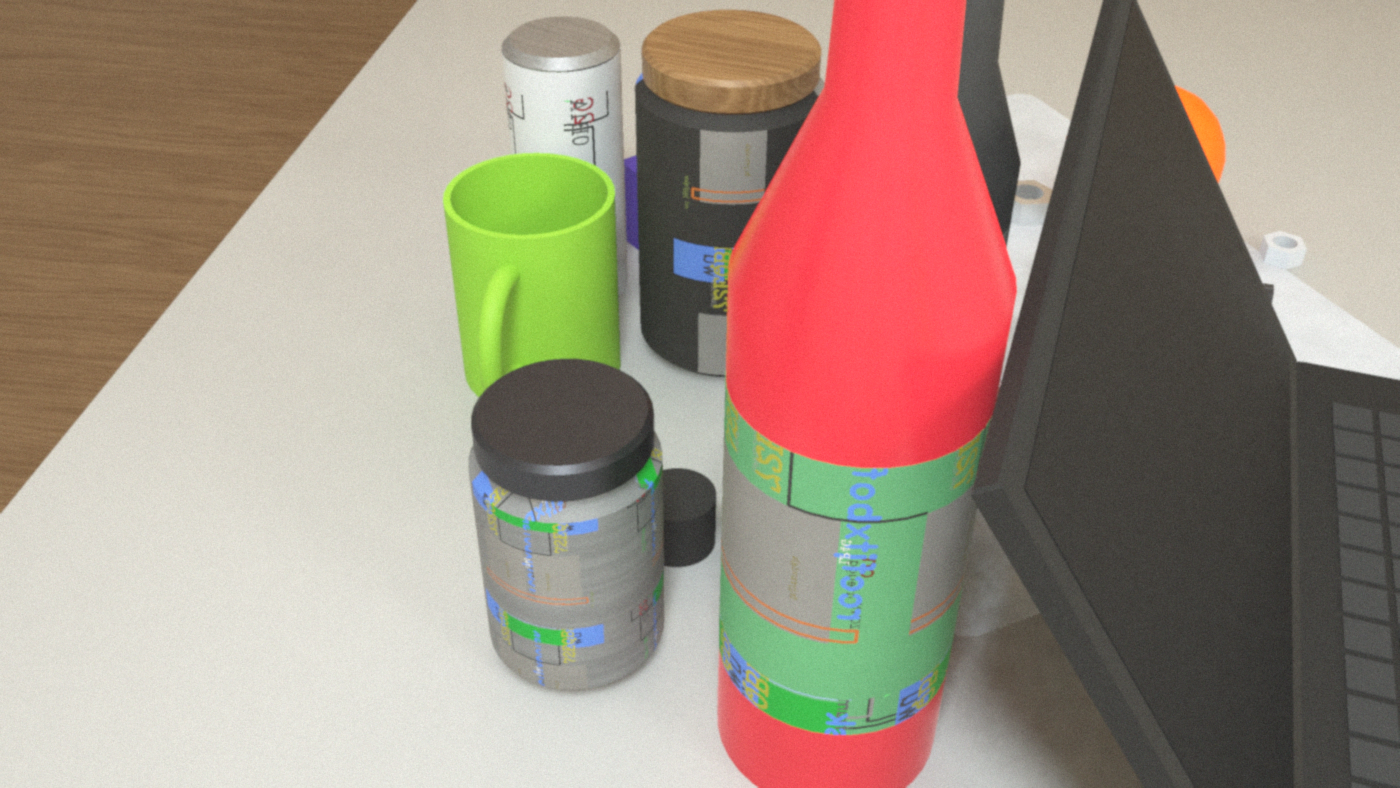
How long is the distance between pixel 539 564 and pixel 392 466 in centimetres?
16.1

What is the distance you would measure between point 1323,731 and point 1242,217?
36.8 cm

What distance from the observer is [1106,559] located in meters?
0.344

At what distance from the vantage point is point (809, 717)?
415mm

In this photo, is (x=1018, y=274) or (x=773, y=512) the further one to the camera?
(x=1018, y=274)

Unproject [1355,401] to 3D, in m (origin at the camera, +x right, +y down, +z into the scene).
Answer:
(0.290, 0.003, 0.596)

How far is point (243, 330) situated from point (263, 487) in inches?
4.66

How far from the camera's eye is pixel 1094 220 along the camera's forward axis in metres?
0.416

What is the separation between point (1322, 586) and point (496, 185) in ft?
1.239

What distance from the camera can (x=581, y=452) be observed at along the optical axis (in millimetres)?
421

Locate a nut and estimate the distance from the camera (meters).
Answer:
(1030, 203), 0.726 meters

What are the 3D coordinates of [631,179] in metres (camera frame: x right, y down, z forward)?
(-0.035, -0.110, 0.689)

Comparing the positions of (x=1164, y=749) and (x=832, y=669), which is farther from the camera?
(x=832, y=669)

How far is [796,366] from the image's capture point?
0.338m

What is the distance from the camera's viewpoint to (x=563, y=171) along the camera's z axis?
23.77 inches

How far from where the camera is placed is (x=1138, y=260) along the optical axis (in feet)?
1.458

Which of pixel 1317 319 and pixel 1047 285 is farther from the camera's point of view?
pixel 1317 319

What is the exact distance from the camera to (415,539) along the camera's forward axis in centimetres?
54.1
